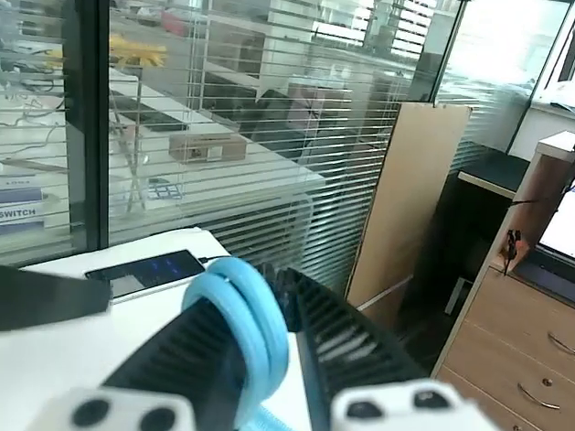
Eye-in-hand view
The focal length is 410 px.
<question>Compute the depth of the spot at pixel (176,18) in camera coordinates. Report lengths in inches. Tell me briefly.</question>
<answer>The depth of the spot at pixel (176,18) is 25.5 in.</answer>
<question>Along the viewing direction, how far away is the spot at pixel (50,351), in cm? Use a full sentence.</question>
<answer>Seen from the camera, the spot at pixel (50,351) lies at a depth of 49.1 cm.</answer>
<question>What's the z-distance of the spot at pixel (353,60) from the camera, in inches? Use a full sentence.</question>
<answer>The estimated depth of the spot at pixel (353,60) from the camera is 37.9 in.</answer>
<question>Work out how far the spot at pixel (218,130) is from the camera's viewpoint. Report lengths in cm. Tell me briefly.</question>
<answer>The spot at pixel (218,130) sits 80.0 cm from the camera.</answer>
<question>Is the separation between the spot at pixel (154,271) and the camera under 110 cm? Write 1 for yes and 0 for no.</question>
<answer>1</answer>
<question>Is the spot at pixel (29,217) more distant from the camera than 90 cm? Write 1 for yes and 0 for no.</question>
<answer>0</answer>
